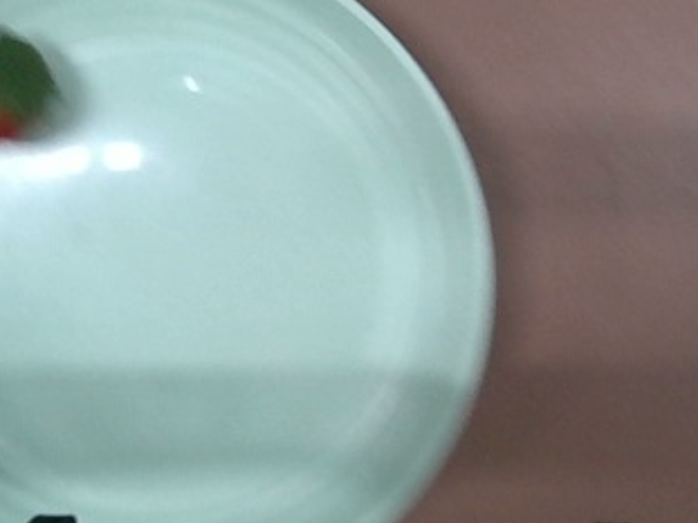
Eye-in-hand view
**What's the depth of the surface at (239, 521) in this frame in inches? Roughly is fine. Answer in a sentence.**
I'd estimate 11 in.

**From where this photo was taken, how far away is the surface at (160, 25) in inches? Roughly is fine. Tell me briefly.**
Close to 10 in.

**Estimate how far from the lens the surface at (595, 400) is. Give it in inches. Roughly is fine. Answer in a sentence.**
It's 11 in away.

